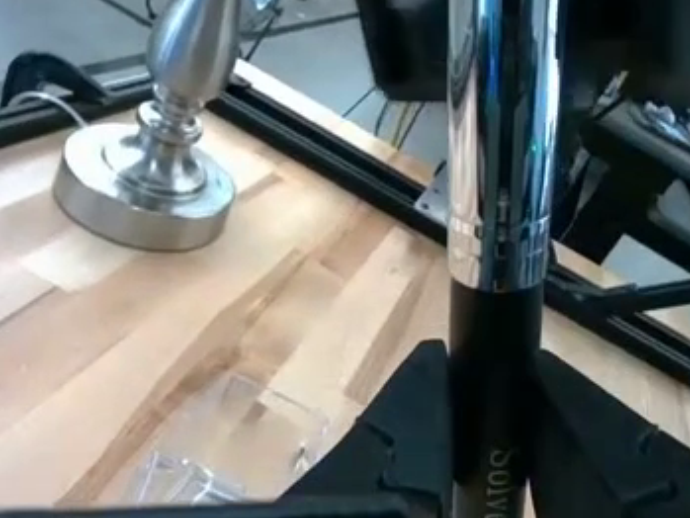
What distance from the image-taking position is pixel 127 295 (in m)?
0.447

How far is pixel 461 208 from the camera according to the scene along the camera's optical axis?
2.84 inches

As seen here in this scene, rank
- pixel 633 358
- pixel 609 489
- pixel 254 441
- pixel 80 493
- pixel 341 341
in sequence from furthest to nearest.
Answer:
1. pixel 633 358
2. pixel 341 341
3. pixel 254 441
4. pixel 80 493
5. pixel 609 489

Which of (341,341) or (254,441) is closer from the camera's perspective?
(254,441)

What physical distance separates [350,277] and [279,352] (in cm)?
13.0

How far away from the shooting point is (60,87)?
1.926 feet

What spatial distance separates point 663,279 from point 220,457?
78.8 cm

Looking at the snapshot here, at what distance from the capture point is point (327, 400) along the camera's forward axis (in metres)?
0.438

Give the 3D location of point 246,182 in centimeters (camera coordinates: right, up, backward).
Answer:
(-9.1, 7.2, -62.6)

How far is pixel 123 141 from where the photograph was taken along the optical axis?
514 millimetres

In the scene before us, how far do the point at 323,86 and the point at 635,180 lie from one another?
247.2 cm

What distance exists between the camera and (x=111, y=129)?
1.744ft

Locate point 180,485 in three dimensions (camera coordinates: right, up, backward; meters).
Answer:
(-0.084, -0.119, -0.349)

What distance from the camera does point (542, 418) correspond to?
8.4cm

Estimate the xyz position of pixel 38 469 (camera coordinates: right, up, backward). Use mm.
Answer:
(-146, -102, -330)

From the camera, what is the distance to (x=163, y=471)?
0.352 metres

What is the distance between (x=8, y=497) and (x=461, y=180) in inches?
12.44

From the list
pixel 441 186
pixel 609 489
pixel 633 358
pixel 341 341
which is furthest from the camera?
pixel 441 186

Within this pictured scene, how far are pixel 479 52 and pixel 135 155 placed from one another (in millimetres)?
472

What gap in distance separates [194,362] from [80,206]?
0.151 metres

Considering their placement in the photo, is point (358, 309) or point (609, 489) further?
point (358, 309)

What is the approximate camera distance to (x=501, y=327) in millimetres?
76
